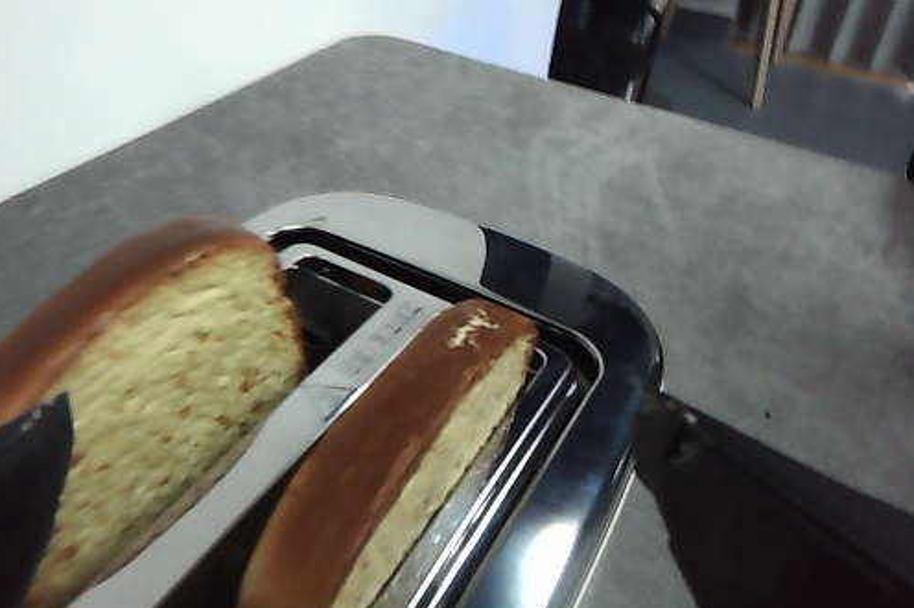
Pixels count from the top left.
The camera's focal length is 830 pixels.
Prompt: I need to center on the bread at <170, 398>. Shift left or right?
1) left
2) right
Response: 1)

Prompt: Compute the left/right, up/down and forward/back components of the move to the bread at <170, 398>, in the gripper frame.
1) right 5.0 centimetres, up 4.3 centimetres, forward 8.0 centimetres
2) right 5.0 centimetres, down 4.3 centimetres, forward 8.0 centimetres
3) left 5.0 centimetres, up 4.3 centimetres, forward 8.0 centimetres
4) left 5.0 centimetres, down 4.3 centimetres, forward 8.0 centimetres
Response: 4)

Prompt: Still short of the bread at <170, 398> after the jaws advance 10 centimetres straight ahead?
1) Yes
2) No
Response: 2)

